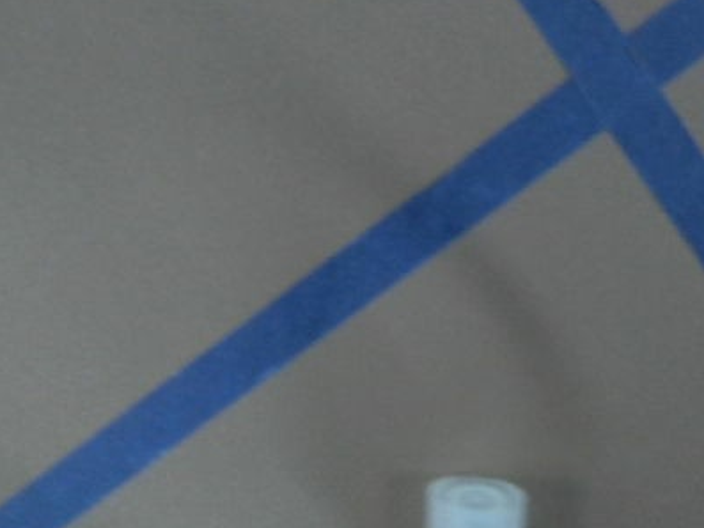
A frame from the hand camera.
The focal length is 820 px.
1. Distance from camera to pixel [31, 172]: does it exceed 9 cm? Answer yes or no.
yes
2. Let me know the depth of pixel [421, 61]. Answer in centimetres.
13.1 cm
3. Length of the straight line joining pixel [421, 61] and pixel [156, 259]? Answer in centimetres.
5.4 cm
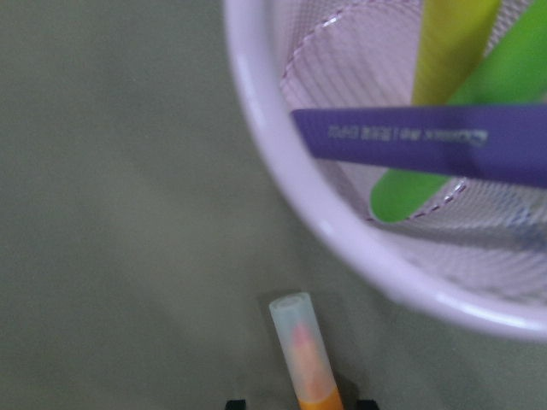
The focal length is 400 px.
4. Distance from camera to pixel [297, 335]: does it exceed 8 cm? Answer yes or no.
yes
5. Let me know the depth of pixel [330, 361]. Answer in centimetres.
15.5 cm
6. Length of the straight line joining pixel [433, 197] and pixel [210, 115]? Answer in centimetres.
8.8 cm
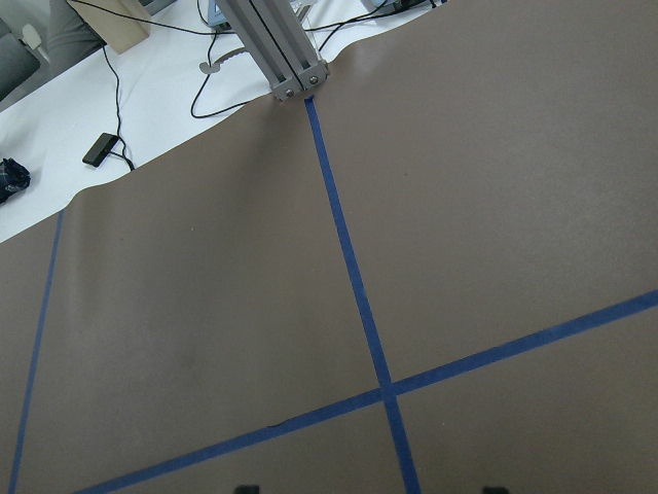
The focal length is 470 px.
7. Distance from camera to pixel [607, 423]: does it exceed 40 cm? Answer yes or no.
no
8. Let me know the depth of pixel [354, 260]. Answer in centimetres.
42.9 cm
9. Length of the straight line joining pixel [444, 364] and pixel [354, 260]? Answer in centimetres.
12.5 cm
